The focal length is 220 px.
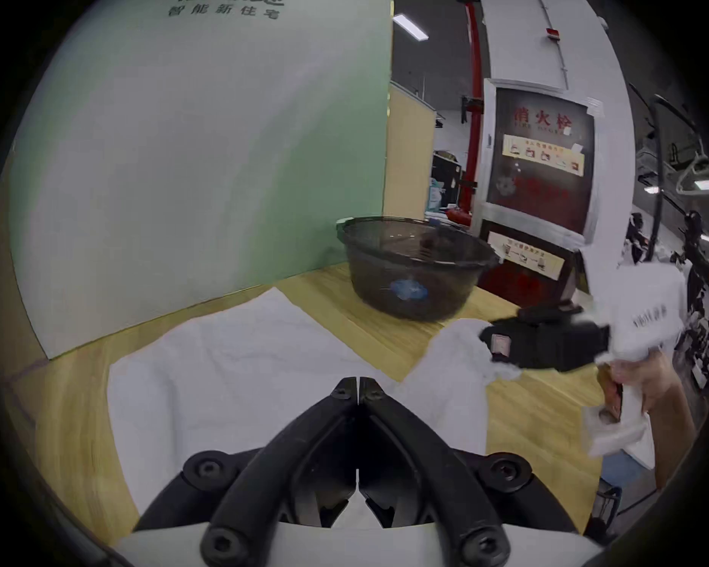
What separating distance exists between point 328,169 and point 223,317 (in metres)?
0.447

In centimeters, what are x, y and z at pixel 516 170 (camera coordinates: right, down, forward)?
(82.3, -57.9, 80.2)

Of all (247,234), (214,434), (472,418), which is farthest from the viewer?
(247,234)

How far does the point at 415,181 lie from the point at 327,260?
1.802ft

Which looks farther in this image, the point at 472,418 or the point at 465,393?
the point at 465,393

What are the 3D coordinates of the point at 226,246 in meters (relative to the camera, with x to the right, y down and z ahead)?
(-0.286, -0.083, 0.429)

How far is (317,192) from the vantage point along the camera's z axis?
0.537m

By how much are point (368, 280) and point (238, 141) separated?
41.1 cm

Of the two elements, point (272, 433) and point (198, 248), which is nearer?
point (272, 433)

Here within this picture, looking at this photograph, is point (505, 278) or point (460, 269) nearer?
point (460, 269)

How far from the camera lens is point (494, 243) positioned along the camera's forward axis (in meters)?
1.021

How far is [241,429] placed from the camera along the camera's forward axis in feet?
0.644

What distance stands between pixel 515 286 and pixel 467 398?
107.2 centimetres

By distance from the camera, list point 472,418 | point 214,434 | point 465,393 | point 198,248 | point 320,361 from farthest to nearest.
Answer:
point 198,248
point 320,361
point 465,393
point 472,418
point 214,434

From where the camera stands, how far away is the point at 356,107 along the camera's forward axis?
19.56 inches

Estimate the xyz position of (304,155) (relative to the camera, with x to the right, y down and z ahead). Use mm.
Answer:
(-125, -319, 469)

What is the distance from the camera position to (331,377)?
293 millimetres

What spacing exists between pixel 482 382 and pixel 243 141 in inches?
25.13

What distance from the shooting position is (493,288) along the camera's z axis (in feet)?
3.605

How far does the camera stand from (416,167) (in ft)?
2.692

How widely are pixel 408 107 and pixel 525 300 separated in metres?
1.137

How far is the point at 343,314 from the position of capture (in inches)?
17.24

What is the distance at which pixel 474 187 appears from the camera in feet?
3.909
